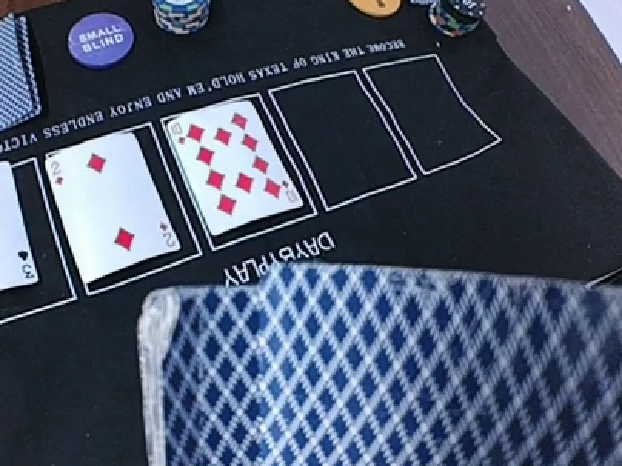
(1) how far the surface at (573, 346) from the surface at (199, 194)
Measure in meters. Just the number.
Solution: 0.282
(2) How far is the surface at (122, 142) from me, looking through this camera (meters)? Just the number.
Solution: 0.306
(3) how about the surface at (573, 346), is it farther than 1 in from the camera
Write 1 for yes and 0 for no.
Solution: 1
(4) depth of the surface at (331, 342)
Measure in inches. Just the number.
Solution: 2.4
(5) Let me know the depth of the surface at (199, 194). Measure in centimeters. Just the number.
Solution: 30.9
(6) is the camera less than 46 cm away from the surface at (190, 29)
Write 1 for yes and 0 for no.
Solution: 1
